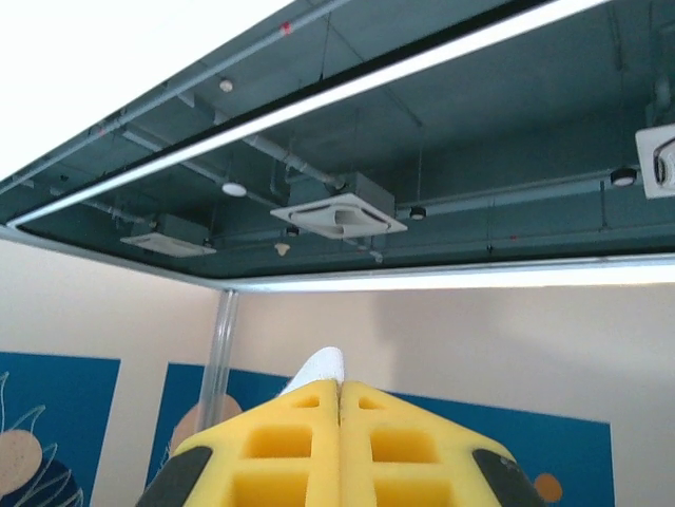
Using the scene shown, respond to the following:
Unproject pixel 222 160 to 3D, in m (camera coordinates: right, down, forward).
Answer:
(-1.013, -0.834, 3.697)

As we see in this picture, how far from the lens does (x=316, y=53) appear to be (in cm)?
264.0

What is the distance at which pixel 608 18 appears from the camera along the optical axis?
2339 mm

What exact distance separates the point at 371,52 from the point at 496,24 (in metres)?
1.306

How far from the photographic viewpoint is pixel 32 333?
2.395 feet

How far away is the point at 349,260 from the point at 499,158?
83.34 inches

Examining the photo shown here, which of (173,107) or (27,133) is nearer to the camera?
(27,133)

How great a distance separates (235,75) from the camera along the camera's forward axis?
297.1 cm

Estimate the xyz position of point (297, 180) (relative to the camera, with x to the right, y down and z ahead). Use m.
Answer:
(-0.326, -0.638, 3.610)

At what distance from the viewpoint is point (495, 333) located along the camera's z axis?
664 mm

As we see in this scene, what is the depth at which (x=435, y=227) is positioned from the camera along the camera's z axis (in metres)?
4.518

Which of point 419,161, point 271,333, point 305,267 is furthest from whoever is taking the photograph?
point 305,267

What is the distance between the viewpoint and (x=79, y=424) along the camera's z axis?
0.778 metres

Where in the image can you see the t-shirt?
(325, 368)

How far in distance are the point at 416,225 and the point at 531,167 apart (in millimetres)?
1509

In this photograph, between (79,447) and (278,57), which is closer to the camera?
(79,447)

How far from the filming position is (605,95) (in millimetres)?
2886

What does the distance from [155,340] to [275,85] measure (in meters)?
2.535
